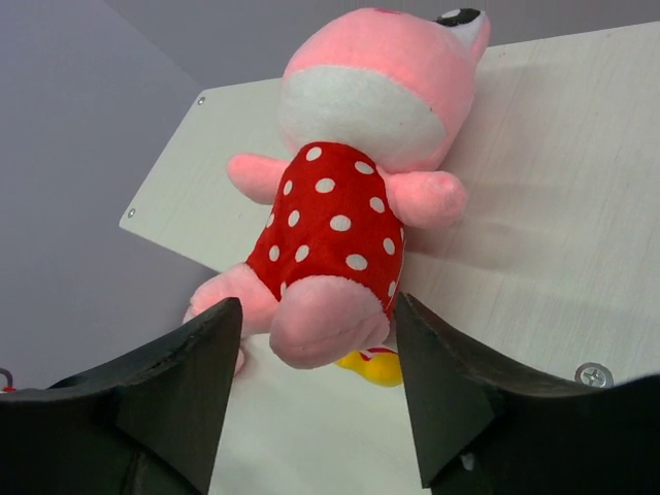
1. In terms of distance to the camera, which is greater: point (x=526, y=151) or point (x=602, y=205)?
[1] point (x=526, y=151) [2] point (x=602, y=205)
[1]
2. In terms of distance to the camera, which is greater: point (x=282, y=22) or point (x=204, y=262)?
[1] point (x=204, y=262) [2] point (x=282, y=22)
[2]
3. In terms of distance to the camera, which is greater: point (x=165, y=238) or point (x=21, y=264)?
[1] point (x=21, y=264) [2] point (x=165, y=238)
[1]
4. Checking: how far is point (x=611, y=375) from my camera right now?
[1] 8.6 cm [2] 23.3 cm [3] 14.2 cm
[3]
